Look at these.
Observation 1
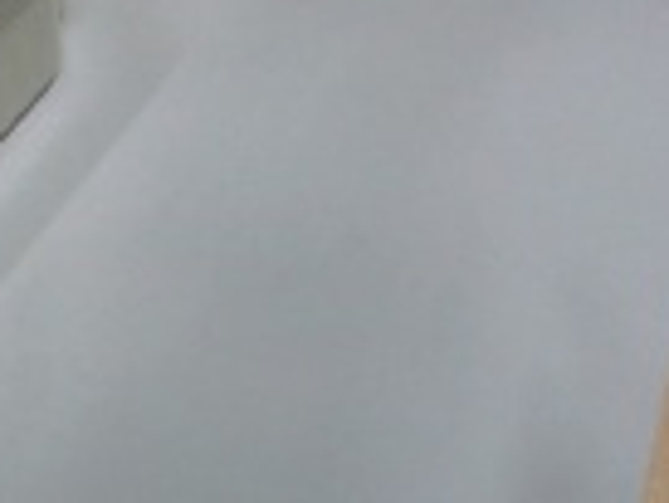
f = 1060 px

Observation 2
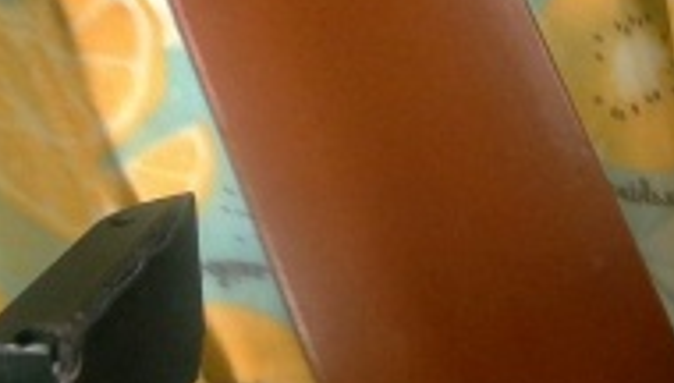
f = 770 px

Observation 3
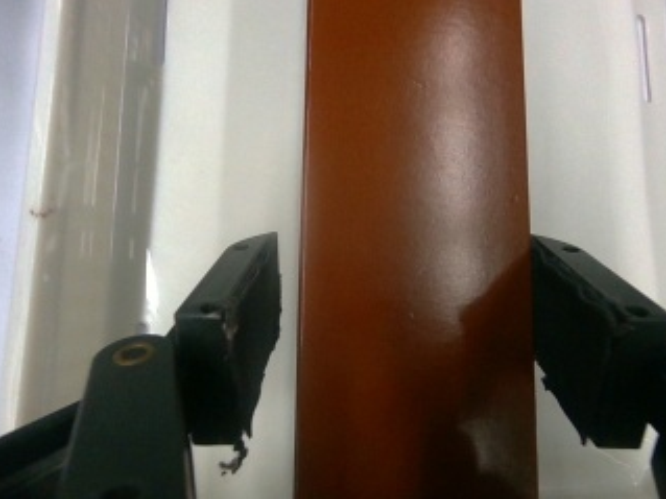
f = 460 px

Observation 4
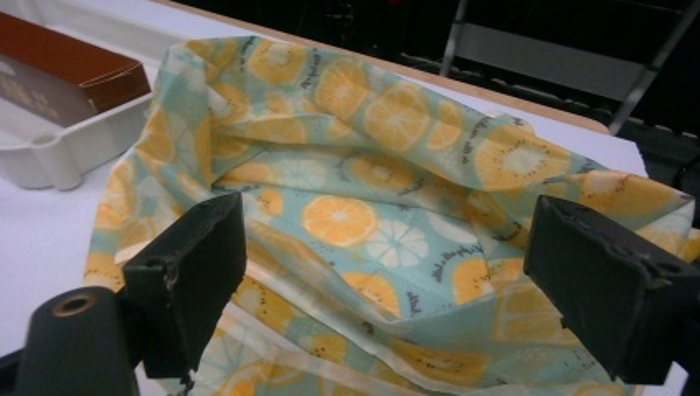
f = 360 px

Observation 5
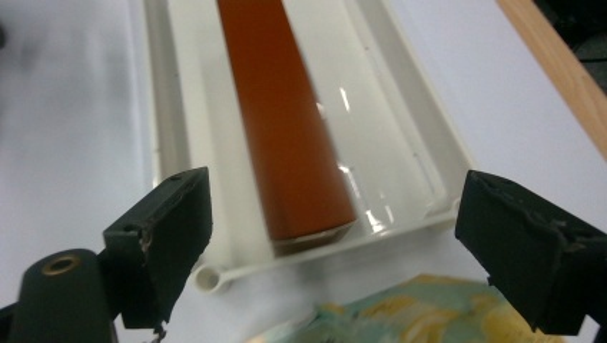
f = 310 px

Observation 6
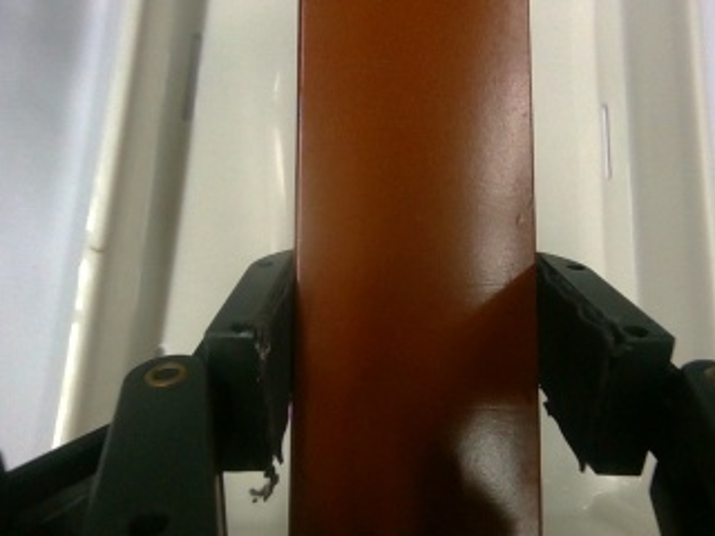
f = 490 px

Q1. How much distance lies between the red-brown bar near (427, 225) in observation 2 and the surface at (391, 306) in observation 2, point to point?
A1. It's about 0.5 inches.

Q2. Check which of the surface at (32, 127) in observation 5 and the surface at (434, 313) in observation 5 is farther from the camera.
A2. That's the surface at (32, 127) in observation 5.

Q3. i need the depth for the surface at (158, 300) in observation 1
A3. 7.8 inches or so.

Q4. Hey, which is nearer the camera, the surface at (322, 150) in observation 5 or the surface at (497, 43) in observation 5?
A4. The surface at (322, 150) in observation 5 is in front.

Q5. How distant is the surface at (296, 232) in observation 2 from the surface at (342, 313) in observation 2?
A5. It's about 0.5 inches.

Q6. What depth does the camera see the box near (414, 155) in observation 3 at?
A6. 3.2 inches.

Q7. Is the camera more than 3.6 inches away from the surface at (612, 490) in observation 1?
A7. Yes

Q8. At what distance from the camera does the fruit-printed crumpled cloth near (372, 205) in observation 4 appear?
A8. It's roughly 10.3 inches from the lens.

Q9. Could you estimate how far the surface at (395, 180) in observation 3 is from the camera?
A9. I'd estimate 3.2 inches.

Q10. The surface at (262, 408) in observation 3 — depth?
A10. Roughly 5.3 inches.

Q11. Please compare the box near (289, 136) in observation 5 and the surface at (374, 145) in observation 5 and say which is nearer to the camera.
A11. The box near (289, 136) in observation 5 is closer.

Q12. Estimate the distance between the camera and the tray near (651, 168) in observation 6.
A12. I'd say 7.6 inches.

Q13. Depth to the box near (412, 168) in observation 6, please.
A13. 3.2 inches from the camera.

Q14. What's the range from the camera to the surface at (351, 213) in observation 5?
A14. Estimated at 6.5 inches.

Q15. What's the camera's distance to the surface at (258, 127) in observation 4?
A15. Depth: 10.8 inches.

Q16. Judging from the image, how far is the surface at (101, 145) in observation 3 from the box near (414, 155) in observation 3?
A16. Roughly 3.6 inches.

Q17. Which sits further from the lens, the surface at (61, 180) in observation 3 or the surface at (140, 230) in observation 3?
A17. That's the surface at (140, 230) in observation 3.

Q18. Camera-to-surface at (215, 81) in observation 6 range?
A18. 6.9 inches.

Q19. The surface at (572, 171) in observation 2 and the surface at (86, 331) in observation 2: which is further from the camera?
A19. That would be the surface at (572, 171) in observation 2.

